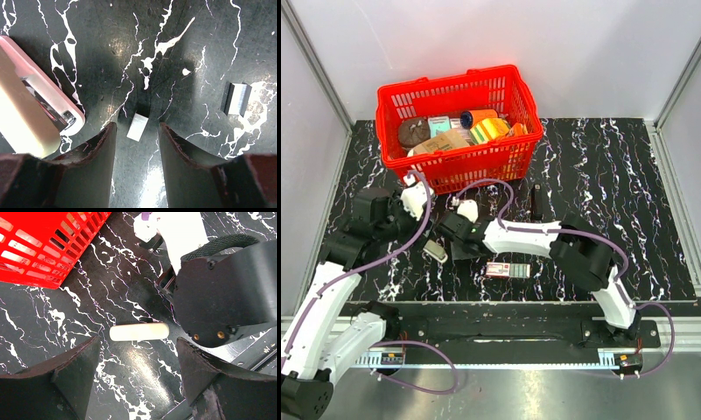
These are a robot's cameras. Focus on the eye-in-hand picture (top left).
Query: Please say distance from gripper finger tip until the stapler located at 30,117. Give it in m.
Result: 0.082
